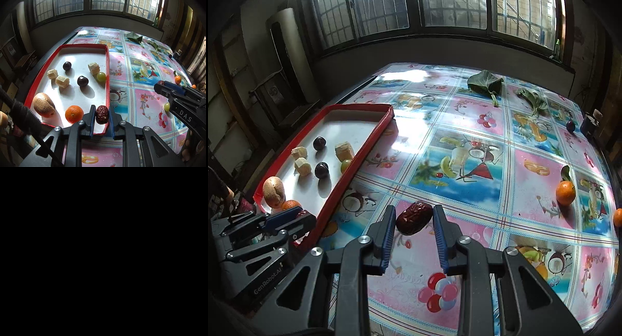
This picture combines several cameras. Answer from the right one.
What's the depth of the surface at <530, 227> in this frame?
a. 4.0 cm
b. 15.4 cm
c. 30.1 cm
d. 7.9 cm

b. 15.4 cm

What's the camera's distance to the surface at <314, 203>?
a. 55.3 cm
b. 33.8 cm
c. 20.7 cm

c. 20.7 cm

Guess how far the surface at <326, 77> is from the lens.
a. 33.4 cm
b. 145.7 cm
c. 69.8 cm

b. 145.7 cm

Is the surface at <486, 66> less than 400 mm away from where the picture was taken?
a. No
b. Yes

a. No

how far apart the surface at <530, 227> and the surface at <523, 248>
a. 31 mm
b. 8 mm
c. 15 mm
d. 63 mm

a. 31 mm

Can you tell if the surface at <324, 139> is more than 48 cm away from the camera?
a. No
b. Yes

a. No

